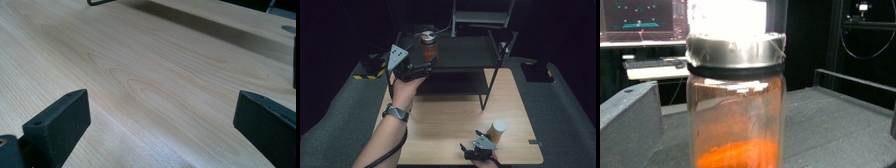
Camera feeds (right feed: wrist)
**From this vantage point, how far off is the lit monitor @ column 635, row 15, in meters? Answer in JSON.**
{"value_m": 1.45}

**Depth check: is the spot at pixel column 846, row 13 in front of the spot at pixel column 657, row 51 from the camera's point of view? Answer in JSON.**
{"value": true}

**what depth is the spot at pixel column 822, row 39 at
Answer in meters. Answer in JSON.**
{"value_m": 1.46}

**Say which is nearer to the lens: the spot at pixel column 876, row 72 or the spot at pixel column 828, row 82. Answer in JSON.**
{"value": "spot at pixel column 876, row 72"}

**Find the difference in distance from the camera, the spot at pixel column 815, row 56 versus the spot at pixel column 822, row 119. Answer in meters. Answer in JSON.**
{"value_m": 1.27}

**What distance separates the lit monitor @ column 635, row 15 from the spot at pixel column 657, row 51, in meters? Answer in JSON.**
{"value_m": 0.28}

